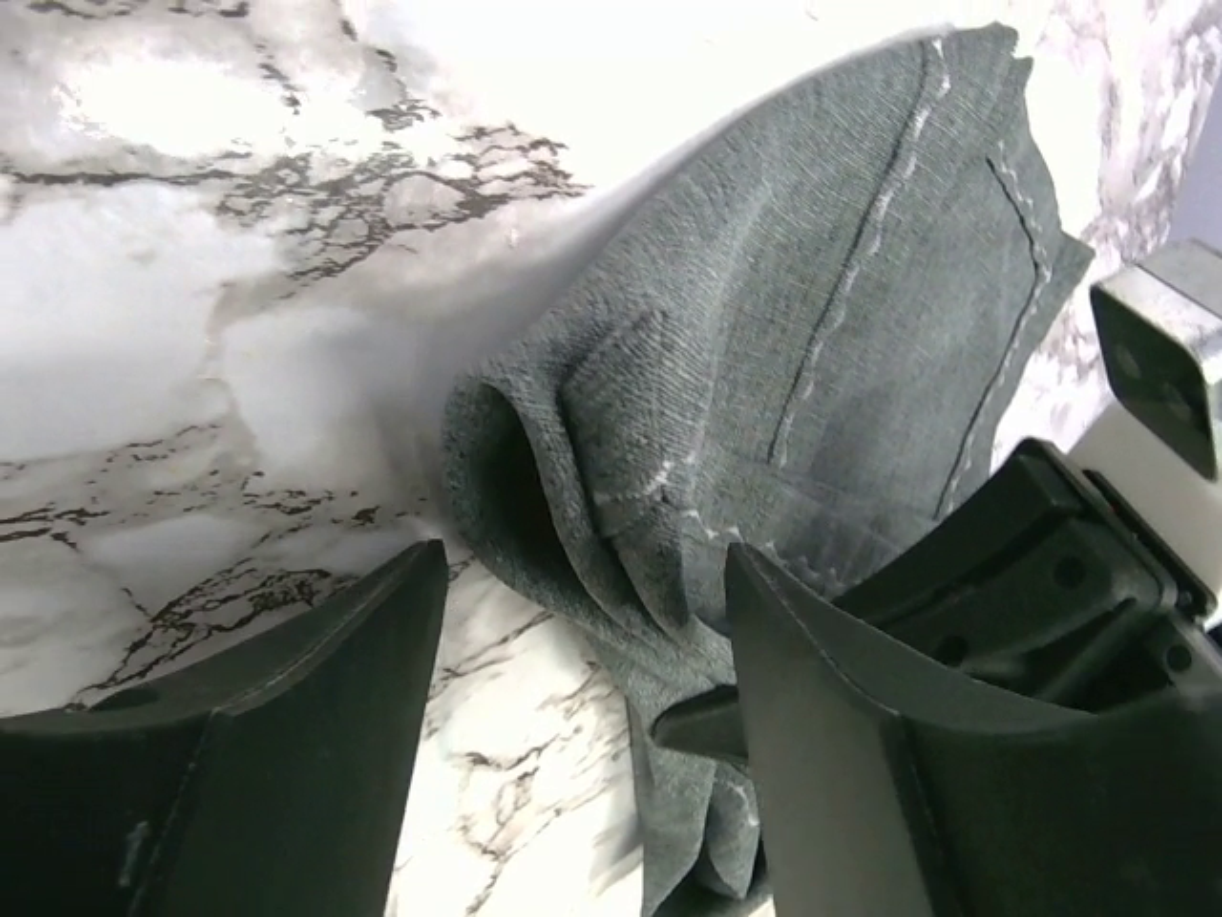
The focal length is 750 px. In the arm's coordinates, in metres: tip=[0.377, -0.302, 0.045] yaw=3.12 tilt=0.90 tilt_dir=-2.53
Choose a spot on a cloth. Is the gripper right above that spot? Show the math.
Cloth: at (778, 371)
Going straight down, the gripper lands at: (584, 562)
Error right in the image ~ 0.096 m
Error up in the image ~ 0.016 m
Image right, in the arm's axes = (cos(yaw), sin(yaw)) = (cos(3.12), sin(3.12)) = (-1.000, 0.022)
Image up, in the arm's axes = (-sin(yaw), cos(yaw)) = (-0.022, -1.000)
Move = error right * image right + error up * image up = 0.096 * (-1.000, 0.022) + 0.016 * (-0.022, -1.000) = (-0.096, -0.014) m
Target = tip + move = (0.377, -0.302) + (-0.096, -0.014) = (0.281, -0.316) m
Length of the move = sqrt((-0.096)**2 + (-0.014)**2) = 0.097 m
Lined up (within 0.02 m)? 0.097 >= 0.02, so no
